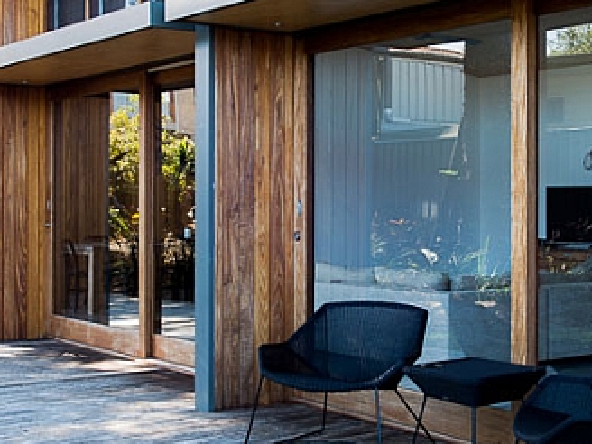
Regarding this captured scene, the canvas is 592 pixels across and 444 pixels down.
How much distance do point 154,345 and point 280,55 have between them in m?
2.56

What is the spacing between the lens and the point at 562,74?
462 cm

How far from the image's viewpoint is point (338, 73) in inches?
236

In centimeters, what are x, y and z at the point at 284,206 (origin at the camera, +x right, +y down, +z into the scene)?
(-6, -9, 613)

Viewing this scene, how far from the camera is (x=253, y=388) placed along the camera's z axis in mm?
6059

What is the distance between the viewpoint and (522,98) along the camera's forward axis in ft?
15.4

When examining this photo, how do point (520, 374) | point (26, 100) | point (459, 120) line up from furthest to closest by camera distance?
point (26, 100) > point (459, 120) > point (520, 374)

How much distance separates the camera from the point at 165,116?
7374 mm

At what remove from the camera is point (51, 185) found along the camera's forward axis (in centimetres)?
886

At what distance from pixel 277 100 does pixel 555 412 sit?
2.96 meters

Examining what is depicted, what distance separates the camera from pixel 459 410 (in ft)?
16.7

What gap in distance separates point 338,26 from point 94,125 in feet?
9.73

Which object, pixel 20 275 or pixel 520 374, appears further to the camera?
pixel 20 275

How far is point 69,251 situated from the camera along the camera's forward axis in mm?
8658

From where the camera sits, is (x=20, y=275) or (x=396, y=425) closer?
(x=396, y=425)

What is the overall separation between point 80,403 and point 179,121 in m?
2.09

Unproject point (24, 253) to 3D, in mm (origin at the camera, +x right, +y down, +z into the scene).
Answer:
(-2245, 262, 8952)

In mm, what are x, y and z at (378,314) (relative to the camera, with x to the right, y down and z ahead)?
(401, 450, 5108)

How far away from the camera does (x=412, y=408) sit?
17.4 feet

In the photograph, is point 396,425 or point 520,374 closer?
point 520,374

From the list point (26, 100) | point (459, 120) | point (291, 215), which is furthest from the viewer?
point (26, 100)

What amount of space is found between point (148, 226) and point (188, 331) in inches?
30.8

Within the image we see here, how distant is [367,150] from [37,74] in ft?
11.1
